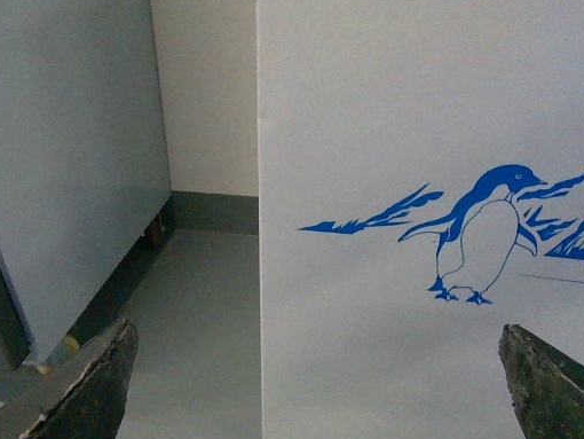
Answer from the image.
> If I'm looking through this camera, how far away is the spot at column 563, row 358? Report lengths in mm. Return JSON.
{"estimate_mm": 84}
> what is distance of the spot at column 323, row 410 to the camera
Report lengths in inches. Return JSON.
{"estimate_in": 19.8}
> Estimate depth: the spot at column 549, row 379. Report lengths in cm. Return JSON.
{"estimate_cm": 8.4}
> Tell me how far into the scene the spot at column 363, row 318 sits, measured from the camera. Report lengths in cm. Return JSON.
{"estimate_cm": 42.5}
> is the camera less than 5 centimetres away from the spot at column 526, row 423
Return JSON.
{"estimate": false}
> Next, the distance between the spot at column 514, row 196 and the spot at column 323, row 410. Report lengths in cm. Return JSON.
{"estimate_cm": 30.9}
